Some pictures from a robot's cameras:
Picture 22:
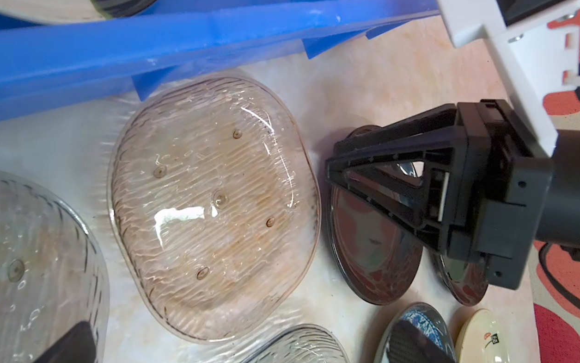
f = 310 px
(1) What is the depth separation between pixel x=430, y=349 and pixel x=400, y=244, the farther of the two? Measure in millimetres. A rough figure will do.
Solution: 245
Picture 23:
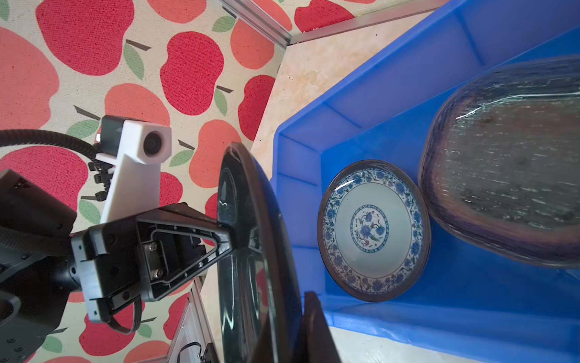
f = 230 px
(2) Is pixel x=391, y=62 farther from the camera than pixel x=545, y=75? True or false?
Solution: True
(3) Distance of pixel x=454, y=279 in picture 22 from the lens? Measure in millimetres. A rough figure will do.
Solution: 398
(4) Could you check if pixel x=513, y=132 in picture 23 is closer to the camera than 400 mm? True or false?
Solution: True
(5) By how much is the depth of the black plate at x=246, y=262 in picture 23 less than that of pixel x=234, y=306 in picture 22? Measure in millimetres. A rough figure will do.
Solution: 49
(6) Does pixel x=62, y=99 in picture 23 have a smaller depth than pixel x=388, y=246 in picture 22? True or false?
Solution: False
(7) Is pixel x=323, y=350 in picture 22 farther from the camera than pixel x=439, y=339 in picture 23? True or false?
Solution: True
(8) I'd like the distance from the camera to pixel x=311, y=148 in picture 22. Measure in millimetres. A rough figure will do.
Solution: 273
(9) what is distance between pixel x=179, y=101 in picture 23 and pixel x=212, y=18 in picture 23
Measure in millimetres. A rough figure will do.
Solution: 208
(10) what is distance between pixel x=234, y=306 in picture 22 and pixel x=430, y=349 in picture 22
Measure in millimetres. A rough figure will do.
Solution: 148
